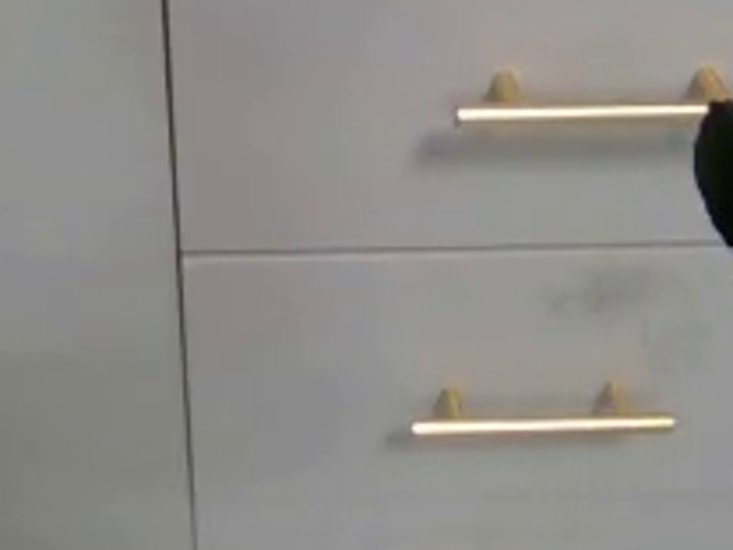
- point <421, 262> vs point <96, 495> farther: point <96, 495>
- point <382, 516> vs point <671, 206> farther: point <382, 516>
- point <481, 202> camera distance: 60.1 centimeters
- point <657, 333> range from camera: 67.8 centimeters
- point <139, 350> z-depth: 65.8 centimeters
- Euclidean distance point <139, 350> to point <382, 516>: 22.9 centimeters
